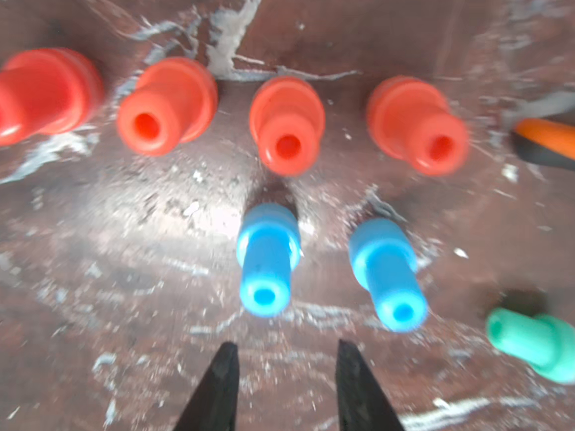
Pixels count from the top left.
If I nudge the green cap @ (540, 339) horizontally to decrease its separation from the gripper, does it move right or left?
Left
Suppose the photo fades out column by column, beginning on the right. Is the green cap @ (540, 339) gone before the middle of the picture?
Yes
